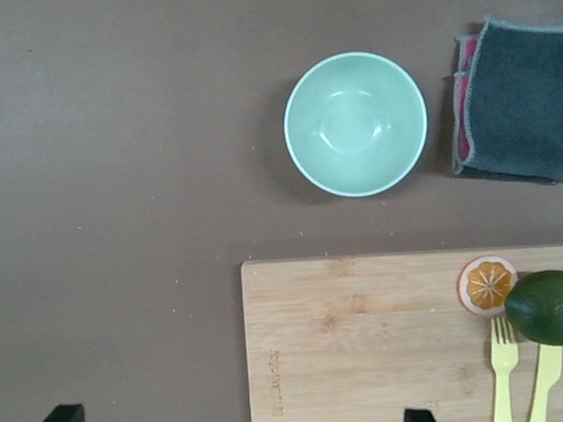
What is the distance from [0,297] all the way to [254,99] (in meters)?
0.315

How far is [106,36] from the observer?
0.498 meters

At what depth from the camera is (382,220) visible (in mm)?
516

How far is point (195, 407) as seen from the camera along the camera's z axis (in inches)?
21.25

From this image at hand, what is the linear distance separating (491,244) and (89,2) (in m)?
0.439

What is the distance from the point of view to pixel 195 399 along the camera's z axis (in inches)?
21.21

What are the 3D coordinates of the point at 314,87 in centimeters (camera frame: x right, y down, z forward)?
(2.8, -10.6, 46.5)

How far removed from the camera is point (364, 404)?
524 mm

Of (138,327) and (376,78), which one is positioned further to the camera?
(138,327)

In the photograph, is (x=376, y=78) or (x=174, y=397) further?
(x=174, y=397)

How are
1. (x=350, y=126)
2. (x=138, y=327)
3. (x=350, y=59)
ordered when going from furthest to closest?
(x=138, y=327) → (x=350, y=126) → (x=350, y=59)

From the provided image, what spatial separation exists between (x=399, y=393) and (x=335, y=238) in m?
0.165

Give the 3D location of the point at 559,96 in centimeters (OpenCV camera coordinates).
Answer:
(25.2, -10.3, 48.7)

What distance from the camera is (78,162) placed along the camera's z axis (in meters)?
0.512

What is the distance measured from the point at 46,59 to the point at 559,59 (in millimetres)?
467

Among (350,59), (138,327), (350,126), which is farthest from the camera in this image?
(138,327)

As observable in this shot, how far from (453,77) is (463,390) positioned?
11.87 inches

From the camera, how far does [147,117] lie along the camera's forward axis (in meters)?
0.506

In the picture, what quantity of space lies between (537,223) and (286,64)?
0.929 feet

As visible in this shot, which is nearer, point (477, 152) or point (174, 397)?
point (477, 152)

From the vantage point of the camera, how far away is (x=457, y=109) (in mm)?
486

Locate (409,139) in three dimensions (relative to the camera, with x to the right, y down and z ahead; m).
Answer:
(0.109, -0.061, 0.463)

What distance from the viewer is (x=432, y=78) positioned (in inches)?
19.70
